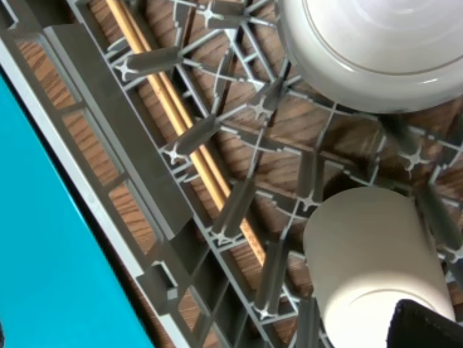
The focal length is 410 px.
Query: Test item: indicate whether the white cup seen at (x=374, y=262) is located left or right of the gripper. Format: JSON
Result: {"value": "right"}
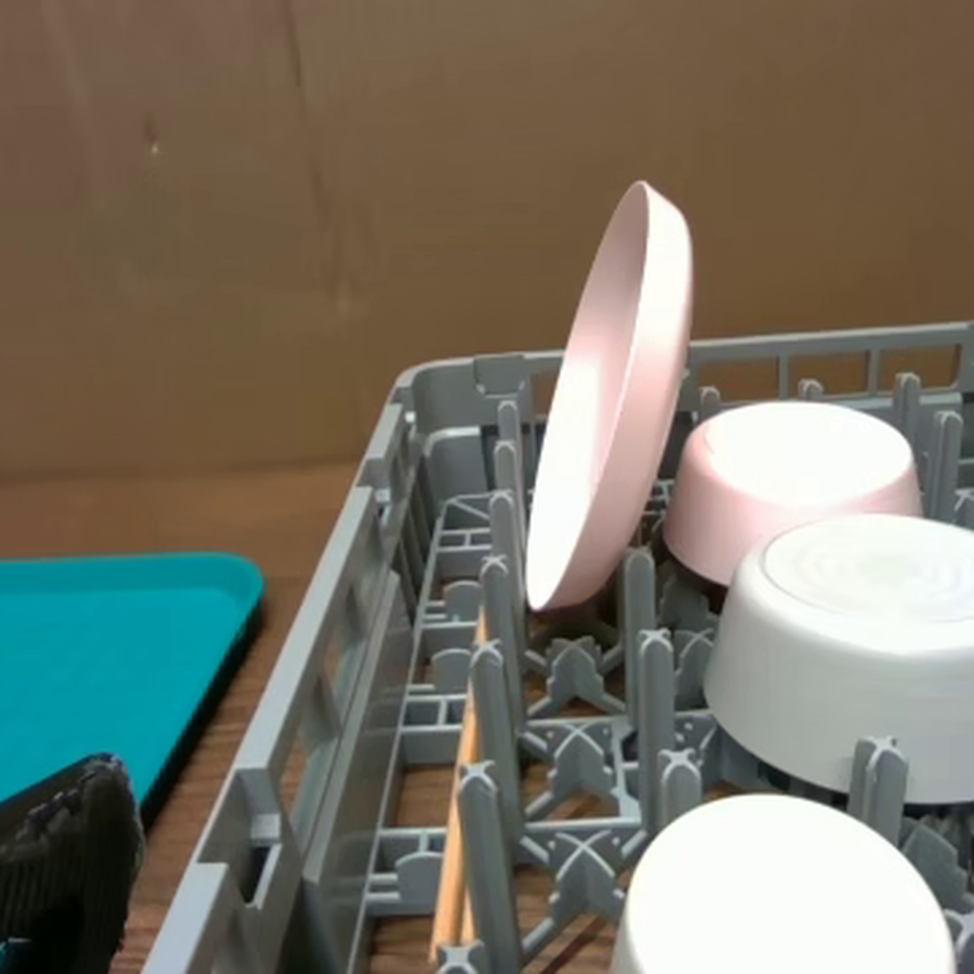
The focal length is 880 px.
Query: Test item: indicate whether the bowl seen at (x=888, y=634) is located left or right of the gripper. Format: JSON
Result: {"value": "right"}
